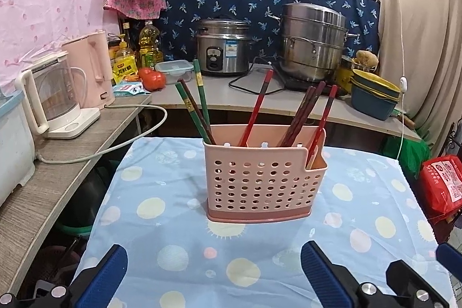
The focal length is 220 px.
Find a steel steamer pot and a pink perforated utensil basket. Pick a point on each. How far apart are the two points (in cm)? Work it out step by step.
Steel steamer pot: at (312, 41), depth ≈ 62.9 cm
Pink perforated utensil basket: at (263, 180), depth ≈ 30.2 cm
Gap in the image plane ≈ 59.1 cm
Depth gap = 62.9 − 30.2 = 32.7 cm
Total distance = √(gap in the image plane² + depth gap²) = √(59.1² + 32.7²) = 67.5 cm
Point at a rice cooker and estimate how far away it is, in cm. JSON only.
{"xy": [223, 46], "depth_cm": 77.7}
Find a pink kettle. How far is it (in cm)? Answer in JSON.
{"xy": [90, 69], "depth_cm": 50.4}
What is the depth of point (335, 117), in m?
0.62
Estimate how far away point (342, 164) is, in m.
0.47
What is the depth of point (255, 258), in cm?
30.8
